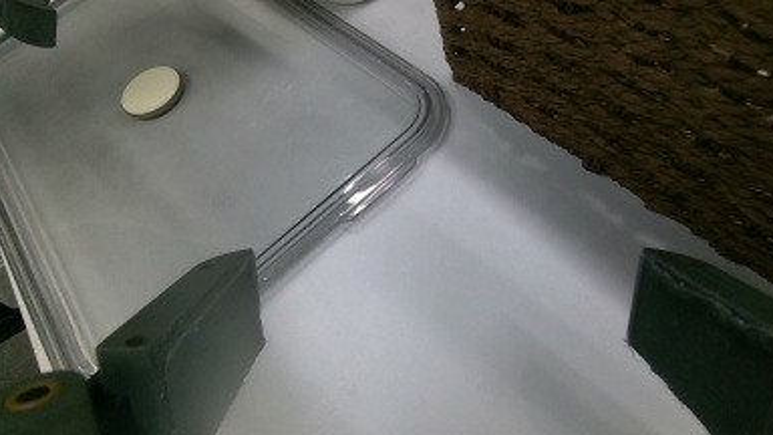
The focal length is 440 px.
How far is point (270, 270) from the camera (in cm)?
18.0
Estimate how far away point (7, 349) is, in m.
0.318
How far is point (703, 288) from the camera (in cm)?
7.3
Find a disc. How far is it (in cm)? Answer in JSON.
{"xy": [151, 91], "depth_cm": 24.3}
